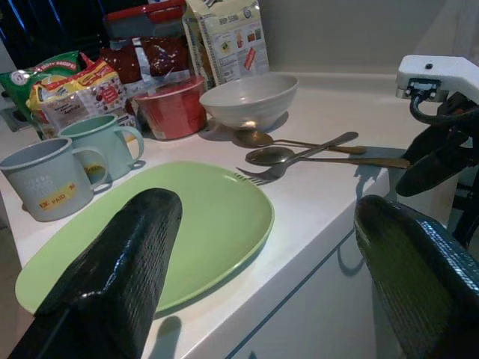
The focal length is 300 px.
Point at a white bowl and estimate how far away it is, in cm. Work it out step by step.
Pixel: (263, 100)
Opposite edges: (209, 112), (293, 96)
Size in the image = sqrt((293 - 209)^2 + (112 - 96)^2) = 86 px
Physical size ≈ 12.6 cm
Distance from the camera = focal length * physical size / size in the image = 300 * 12.6 / 86 = 44.0 cm
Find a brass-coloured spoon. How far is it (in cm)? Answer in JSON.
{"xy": [253, 138], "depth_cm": 44.5}
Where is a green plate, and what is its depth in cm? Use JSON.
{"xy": [228, 213], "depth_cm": 31.0}
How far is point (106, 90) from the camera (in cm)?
51.4
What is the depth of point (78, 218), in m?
0.33
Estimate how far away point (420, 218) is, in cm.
7.5
